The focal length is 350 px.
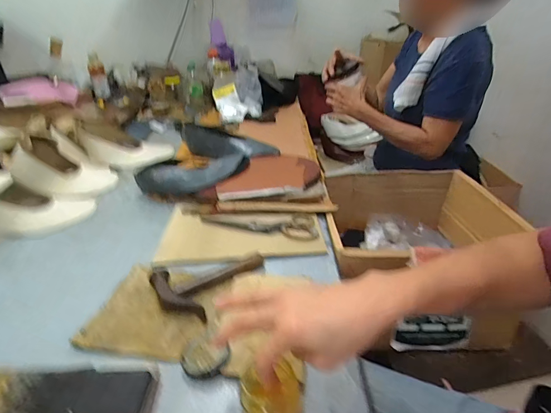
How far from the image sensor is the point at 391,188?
0.871 meters

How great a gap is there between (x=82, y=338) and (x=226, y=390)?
206mm

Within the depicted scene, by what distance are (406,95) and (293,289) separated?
27.03 inches

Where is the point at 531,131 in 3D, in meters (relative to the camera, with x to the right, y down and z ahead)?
(0.768, -0.223, 1.047)

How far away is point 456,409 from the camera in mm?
480

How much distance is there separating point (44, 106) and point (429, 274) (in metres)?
1.735

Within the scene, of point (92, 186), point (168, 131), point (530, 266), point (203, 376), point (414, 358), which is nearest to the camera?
point (530, 266)

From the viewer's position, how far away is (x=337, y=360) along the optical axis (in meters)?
0.306

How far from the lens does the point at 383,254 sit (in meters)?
0.562

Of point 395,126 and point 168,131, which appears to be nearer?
point 395,126

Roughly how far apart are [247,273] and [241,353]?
157 mm

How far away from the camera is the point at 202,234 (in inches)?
26.11

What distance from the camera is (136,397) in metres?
0.362

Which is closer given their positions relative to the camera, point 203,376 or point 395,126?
point 203,376

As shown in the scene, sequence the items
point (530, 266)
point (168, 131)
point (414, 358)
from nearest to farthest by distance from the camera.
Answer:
point (530, 266)
point (414, 358)
point (168, 131)

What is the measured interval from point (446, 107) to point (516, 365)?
55.4 centimetres

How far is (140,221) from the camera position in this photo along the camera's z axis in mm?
715

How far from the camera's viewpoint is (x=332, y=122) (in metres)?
1.440

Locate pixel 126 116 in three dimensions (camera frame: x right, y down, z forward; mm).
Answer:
(-527, -318, 1234)

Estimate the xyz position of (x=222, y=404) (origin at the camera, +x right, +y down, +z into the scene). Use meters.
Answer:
(-0.059, 0.218, 0.384)

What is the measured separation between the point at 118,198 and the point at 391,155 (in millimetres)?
758

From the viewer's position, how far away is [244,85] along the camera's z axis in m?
1.276
